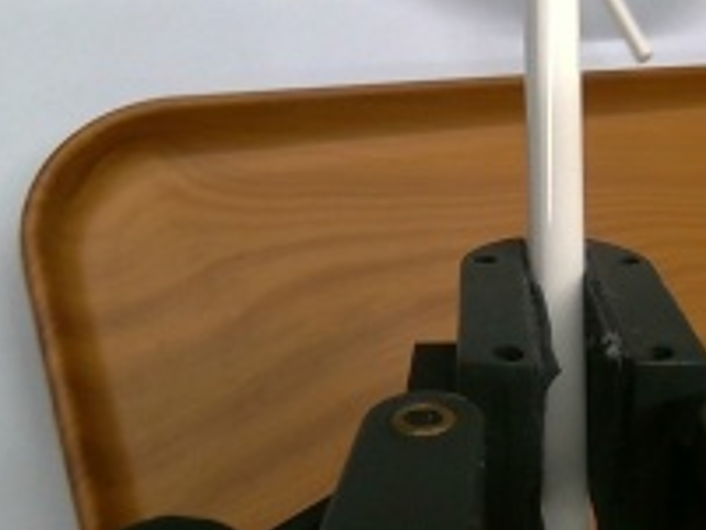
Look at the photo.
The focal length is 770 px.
Depth to the spot at column 205, row 286, please. Give it in inches. A rough figure will do.
I'd estimate 6 in.
distance camera the white chopstick near column 556, row 149
Give it in inches. A rough figure will do.
Close to 4 in.
between the spot at column 310, row 47 and the spot at column 40, row 408 which is further from camera
The spot at column 310, row 47 is more distant.
Please tell me the depth of the spot at column 36, row 303 as seen from the camera. Give it in inches. A rough figure will do.
Depth: 6 in.
how far away is the spot at column 205, row 286 from the white chopstick near column 556, row 149
Give it in inches. A rough figure will do.
Around 3 in, point to point.
Find the depth of the spot at column 135, row 286. Give it in inches. A rough figure will do.
Estimated at 6 in.
What's the range from the camera to the spot at column 191, row 500 (inches)? A rough figure will do.
About 6 in.
Does the spot at column 282, row 40 fall at a range of less than 20 in from the camera? Return a boolean.
True
